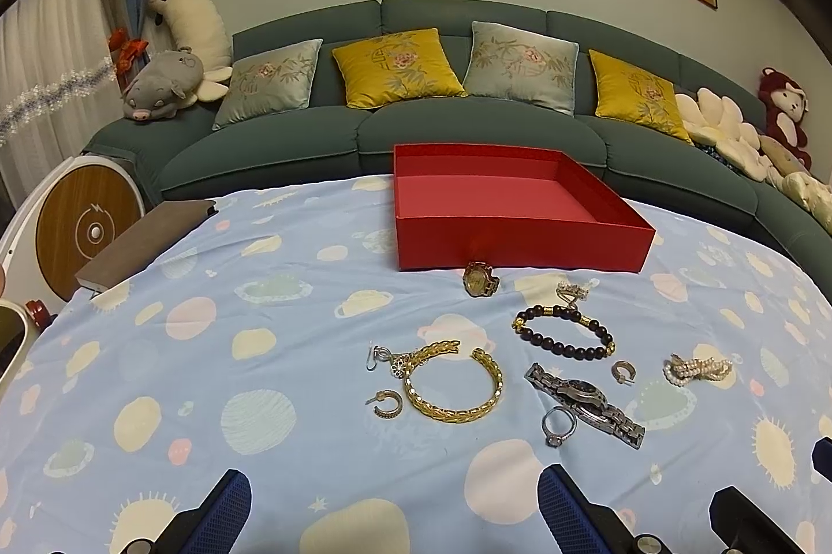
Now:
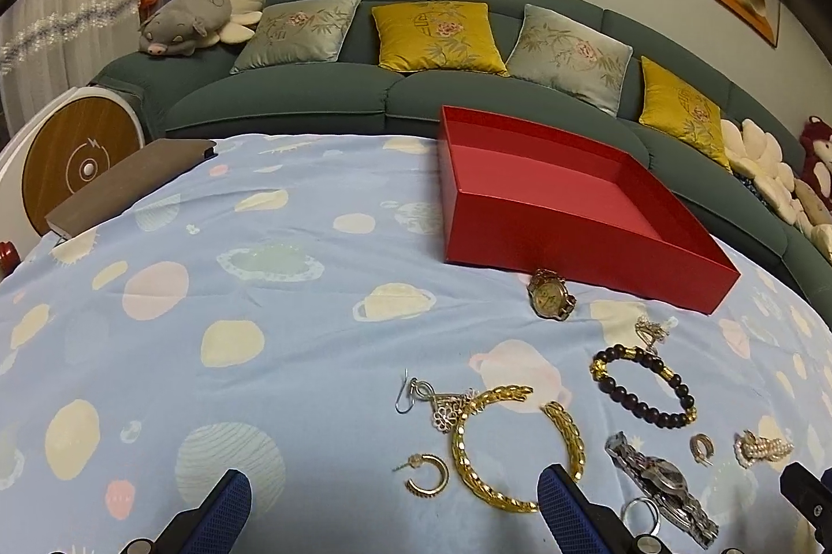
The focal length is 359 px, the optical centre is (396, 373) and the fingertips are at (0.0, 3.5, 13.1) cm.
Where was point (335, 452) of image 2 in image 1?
[327, 397]
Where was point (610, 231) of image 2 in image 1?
[530, 223]
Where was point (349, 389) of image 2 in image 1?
[334, 360]
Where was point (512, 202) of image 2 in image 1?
[442, 218]
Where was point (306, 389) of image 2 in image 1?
[306, 364]
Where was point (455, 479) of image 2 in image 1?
[408, 405]
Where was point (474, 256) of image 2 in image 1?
[421, 262]
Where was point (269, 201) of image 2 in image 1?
[267, 245]
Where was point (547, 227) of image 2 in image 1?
[475, 230]
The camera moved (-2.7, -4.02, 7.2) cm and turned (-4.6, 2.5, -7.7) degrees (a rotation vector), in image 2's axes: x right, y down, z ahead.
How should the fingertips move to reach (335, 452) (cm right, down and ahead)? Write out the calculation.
Match in image 1: (327, 397)
Lens distortion: small
Corrected for the turn = (327, 397) rotated by (4.6, -2.5, 7.7) degrees = (310, 358)
Disparity in y = 358 - 452 = -94 px
Pixels from centre = 358 - 373 = -15 px
Depth = (focal length * move down - pixels from centre * move ahead) / disparity = (359 * (-4.02) - (-15) * 7.2) / (-94) = (-1443.18 - (-108)) / (-94) = -1335.18 / (-94) = 14.2 cm
Right of the camera = (x - centre x) * depth / focal length = (335 - 396) * 14.2 / 359 = -2.4 cm
Down from the camera = (y - centre y) * depth / focal length = (452 - 373) * 14.2 / 359 = 3.1 cm
From the fingertips = (right, down, depth) - fingertips = (-2.4, 3.1, 14.2) - (0.0, 3.5, 13.1) = (-2.4, -0.4, 1.1) cm
Would closing now pinch that exact spot? maybe
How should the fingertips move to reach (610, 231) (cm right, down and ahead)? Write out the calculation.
Match in image 1: (530, 223)
Lens distortion: too large to triangulate
Depth ~ 17.4 cm
Right of the camera ~ 12.8 cm
Down from the camera ~ -8.5 cm
From the fingertips = (right, down, depth) - fingertips = (12.8, -8.5, 17.4) - (0.0, 3.5, 13.1) = (12.8, -12.0, 4.3) cm
Would closing now pinch that exact spot? no
